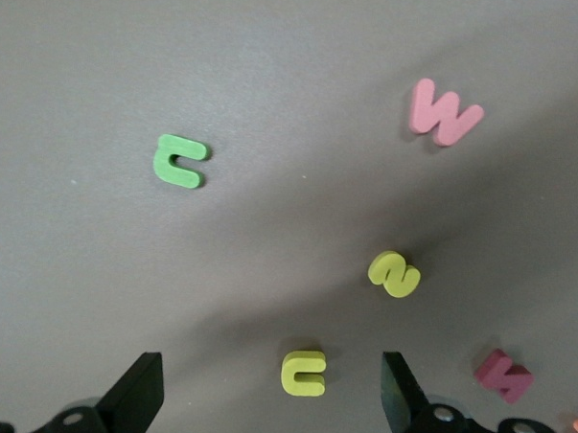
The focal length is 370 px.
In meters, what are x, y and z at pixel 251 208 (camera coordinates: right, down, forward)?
(-0.019, -0.004, 0.194)

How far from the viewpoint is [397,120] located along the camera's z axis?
0.186 meters

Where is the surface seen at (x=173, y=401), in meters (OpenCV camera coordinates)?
(-0.066, 0.106, 0.212)

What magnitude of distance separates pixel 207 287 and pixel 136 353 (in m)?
0.056

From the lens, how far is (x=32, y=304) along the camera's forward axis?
204 millimetres

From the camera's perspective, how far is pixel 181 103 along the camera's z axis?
186 millimetres

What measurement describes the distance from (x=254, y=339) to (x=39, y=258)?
12.3 centimetres

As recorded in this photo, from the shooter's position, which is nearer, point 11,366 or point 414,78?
point 414,78

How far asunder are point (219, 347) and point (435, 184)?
0.480ft

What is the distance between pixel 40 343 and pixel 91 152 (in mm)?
111

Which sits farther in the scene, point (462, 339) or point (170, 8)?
point (462, 339)

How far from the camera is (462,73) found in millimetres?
182

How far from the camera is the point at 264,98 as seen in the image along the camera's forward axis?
0.608 feet

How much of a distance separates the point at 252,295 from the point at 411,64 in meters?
0.144

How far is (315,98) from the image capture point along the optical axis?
0.185 metres

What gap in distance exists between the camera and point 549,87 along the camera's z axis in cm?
18.2

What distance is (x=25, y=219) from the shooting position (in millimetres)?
197

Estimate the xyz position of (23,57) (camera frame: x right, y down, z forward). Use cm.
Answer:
(-13.0, -7.8, 18.4)

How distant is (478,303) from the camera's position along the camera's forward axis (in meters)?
0.201

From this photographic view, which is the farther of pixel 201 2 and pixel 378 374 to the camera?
pixel 378 374

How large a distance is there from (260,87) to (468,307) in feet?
0.530
